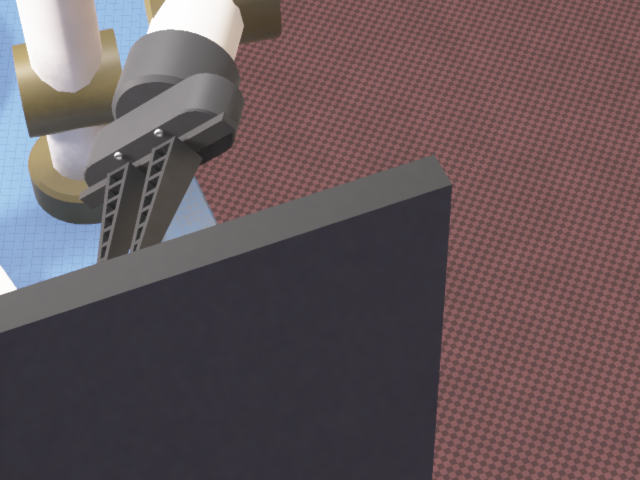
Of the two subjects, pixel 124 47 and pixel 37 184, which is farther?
pixel 124 47

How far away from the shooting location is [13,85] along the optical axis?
4.614 ft

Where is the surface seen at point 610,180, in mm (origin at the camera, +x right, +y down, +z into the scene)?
(451, -92, 2526)

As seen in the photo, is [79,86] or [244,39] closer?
[244,39]

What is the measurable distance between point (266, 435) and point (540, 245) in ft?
5.392

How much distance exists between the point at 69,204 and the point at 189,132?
410 millimetres

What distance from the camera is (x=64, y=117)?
1219mm

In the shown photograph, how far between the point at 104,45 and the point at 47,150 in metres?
0.132

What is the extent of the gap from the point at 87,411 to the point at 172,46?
0.250 metres

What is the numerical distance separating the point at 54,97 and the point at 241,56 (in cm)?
151.9

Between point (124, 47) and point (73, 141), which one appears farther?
point (124, 47)

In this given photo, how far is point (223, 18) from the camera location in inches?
37.98

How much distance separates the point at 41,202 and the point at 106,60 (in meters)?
0.153

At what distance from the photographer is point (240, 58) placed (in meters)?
2.709

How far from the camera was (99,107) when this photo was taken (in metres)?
1.220

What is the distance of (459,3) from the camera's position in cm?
278.3

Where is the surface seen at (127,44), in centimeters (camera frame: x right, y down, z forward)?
(-17.0, -17.2, 143.6)

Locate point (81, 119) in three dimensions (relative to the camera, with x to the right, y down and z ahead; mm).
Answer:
(-180, -91, 1226)

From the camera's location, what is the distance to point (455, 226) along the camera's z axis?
247.4 centimetres

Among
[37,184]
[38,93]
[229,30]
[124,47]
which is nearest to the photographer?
[229,30]

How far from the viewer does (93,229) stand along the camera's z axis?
130.3 cm

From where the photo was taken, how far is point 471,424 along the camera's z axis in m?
2.251

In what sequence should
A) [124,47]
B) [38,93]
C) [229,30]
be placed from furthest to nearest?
[124,47], [38,93], [229,30]
